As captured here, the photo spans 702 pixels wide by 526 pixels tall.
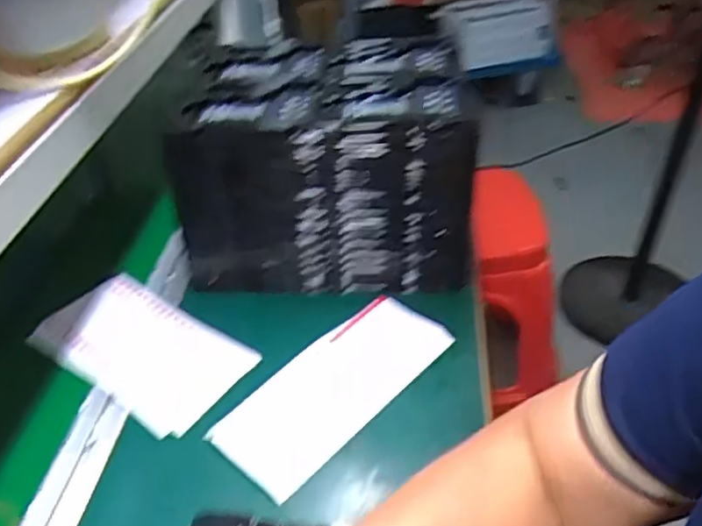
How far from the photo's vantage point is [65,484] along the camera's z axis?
0.500 m

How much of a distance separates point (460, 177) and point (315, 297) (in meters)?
0.189

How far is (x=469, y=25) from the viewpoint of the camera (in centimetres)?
222.8

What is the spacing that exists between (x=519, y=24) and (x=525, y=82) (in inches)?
9.54

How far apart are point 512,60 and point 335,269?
1923 millimetres

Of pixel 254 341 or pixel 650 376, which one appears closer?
pixel 650 376

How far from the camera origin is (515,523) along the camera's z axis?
35.3 cm

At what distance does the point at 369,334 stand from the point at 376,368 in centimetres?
3.2

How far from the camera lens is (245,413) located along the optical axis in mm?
524

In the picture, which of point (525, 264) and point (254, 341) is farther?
point (525, 264)

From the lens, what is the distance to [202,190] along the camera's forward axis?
0.577 m

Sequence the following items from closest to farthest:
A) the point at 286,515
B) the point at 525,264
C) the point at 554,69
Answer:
the point at 286,515, the point at 525,264, the point at 554,69

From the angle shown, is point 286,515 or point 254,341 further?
point 254,341

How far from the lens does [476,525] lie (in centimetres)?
35.0

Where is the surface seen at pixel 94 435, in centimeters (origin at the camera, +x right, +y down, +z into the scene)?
(-21.3, 14.3, 52.8)

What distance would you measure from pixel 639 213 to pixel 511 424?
1826mm

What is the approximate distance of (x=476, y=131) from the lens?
55.8 cm

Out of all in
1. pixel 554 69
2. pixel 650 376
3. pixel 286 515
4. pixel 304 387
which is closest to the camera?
pixel 650 376

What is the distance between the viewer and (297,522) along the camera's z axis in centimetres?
45.1

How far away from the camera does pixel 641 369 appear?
33.0 cm

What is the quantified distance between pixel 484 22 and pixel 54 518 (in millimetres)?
2235

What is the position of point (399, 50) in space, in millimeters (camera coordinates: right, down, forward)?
(50, -222, 670)

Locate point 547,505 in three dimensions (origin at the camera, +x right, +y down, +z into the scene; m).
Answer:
(0.107, 0.132, 0.355)
